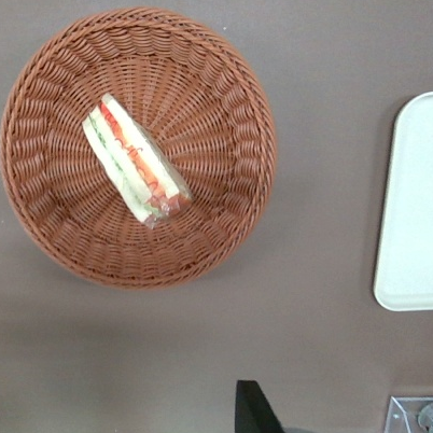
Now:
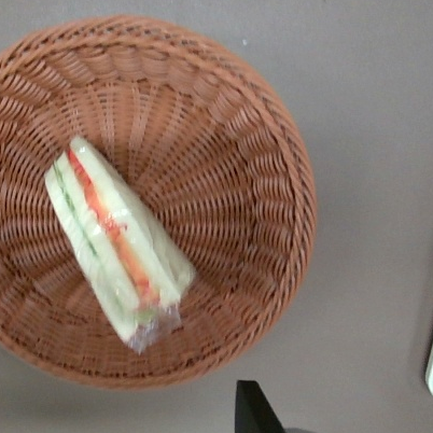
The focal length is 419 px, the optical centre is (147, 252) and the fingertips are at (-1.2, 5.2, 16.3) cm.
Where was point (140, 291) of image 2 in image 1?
[152, 188]
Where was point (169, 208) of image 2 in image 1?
[172, 148]
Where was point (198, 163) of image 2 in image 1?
[193, 114]
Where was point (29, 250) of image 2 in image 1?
[67, 184]
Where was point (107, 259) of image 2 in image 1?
[128, 170]
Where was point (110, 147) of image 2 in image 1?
[129, 102]
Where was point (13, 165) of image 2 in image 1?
[58, 118]
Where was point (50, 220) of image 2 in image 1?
[84, 159]
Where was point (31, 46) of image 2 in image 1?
[78, 28]
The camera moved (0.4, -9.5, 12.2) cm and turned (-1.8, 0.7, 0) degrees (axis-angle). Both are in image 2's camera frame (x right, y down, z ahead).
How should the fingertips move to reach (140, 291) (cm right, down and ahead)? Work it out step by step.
In image 1: (152, 188)
Lens distortion: small
Corrected for the turn = (152, 188) rotated by (1.8, -0.7, 0) degrees = (147, 174)
Disparity in y = 174 - 291 = -117 px
Pixels from centre = 174 - 252 = -78 px
Depth = (focal length * move down - pixels from centre * move ahead) / disparity = (419 * (-9.5) - (-78) * 12.2) / (-117) = (-3980.5 - (-951.6)) / (-117) = -3028.9 / (-117) = 25.9 cm
Right of the camera = (x - centre x) * depth / focal length = (140 - 147) * 25.9 / 419 = -0.4 cm
Down from the camera = (y - centre y) * depth / focal length = (291 - 252) * 25.9 / 419 = 2.4 cm
Offset = (right, down, depth) - fingertips = (-0.4, 2.4, 25.9) - (-1.2, 5.2, 16.3) = (0.8, -2.8, 9.6) cm
Would the fingertips close on that exact spot? no
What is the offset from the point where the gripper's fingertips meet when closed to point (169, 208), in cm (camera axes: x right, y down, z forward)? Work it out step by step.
In image 1: (172, 148)
Lens distortion: small
Corrected for the turn = (172, 148) rotated by (1.8, -0.7, 0) degrees = (167, 134)
Disparity in y = 134 - 208 = -74 px
Pixels from centre = 134 - 252 = -118 px
Depth = (focal length * move down - pixels from centre * move ahead) / disparity = (419 * (-9.5) - (-118) * 12.2) / (-74) = (-3980.5 - (-1439.6)) / (-74) = -2540.9 / (-74) = 34.3 cm
Right of the camera = (x - centre x) * depth / focal length = (169 - 147) * 34.3 / 419 = 1.8 cm
Down from the camera = (y - centre y) * depth / focal length = (208 - 252) * 34.3 / 419 = -3.6 cm
Offset = (right, down, depth) - fingertips = (1.8, -3.6, 34.3) - (-1.2, 5.2, 16.3) = (3.0, -8.8, 18.0) cm
Would the fingertips close on that exact spot? no
